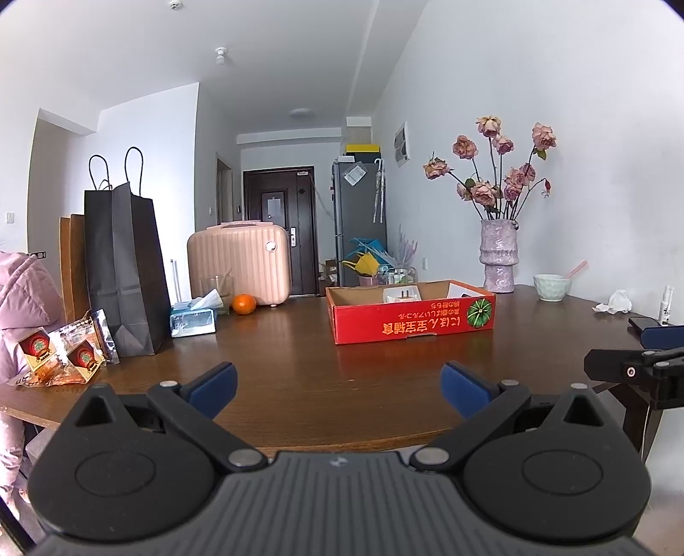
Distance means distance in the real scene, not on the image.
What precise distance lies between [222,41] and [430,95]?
177.4 centimetres

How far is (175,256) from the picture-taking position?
9.231 ft

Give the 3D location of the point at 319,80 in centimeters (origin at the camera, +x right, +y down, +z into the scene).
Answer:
(-22.3, -219.2, 289.2)

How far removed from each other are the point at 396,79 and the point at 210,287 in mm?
2652

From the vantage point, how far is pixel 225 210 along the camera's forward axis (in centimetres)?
420.5

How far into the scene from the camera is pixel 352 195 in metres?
3.394

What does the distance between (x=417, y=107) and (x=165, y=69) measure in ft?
7.736

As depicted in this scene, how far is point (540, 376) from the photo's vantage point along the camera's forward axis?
0.358 m

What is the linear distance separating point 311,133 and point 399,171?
240.5cm

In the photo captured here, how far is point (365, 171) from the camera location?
3356mm

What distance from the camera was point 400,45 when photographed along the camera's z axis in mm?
2084

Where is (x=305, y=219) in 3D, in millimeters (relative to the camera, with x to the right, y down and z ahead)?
(-565, -1071, 5059)

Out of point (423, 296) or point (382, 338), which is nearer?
point (382, 338)

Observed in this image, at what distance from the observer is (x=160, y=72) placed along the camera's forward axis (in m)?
2.197

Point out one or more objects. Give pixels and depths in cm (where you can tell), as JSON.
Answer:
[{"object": "pink case", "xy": [240, 261], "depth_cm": 86.6}, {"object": "tissue pack", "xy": [193, 319], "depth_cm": 63.4}, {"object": "dark wooden table", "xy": [325, 385], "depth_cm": 40.3}, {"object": "black paper bag", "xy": [122, 274], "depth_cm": 48.4}, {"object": "glass", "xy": [226, 289]}, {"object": "shallow red cardboard box", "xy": [413, 323], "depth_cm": 56.8}]

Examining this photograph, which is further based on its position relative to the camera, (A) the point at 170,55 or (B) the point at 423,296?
(A) the point at 170,55

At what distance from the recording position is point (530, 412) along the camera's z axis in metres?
0.079

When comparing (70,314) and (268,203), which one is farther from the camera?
(268,203)
